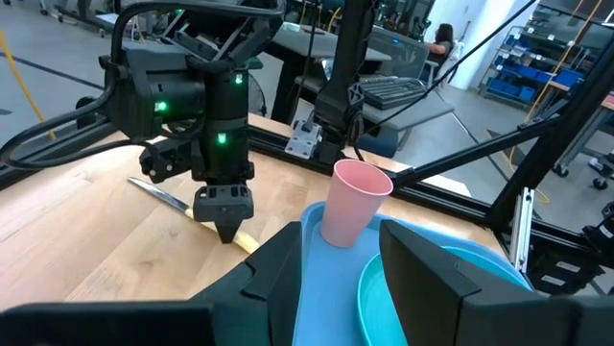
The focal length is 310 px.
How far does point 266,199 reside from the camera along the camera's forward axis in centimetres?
50.4

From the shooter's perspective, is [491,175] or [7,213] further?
[491,175]

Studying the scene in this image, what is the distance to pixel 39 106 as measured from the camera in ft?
7.310

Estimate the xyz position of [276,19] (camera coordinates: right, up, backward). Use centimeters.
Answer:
(-3.1, 14.8, -29.4)

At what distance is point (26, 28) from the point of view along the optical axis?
3.294 metres

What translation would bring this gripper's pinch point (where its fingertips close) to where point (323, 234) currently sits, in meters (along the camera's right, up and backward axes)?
(0.011, -0.067, -0.345)

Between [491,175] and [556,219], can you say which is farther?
[491,175]

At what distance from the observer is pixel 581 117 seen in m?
0.500

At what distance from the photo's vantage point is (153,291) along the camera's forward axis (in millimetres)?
315

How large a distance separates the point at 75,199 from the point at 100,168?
7.4 centimetres

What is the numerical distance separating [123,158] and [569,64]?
5915mm

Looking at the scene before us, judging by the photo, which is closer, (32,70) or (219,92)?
(219,92)

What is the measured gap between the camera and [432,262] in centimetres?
7.2

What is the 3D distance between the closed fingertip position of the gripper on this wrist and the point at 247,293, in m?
0.054

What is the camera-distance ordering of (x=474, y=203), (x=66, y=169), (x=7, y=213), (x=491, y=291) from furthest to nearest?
(x=474, y=203) → (x=66, y=169) → (x=7, y=213) → (x=491, y=291)

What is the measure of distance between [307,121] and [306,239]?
365mm

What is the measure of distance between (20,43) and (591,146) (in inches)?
263.85

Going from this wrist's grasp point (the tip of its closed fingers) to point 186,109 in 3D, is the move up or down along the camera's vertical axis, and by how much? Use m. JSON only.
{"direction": "up", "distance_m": 0.078}

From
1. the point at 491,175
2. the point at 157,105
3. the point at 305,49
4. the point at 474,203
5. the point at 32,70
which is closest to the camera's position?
the point at 157,105

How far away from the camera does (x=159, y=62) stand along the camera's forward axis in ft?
0.817

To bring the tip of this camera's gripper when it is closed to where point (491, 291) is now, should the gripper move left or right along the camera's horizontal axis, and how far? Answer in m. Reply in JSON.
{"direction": "right", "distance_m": 0.025}

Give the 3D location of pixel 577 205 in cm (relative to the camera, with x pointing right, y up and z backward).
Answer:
(282.4, -30.8, -324.5)

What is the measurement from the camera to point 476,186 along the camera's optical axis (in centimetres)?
283.2

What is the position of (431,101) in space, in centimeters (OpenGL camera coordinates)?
(46.7, 28.6, -119.0)

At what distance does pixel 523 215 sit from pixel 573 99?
211 millimetres

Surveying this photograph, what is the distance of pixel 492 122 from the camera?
4.513 meters

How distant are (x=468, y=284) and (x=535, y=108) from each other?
5.855m
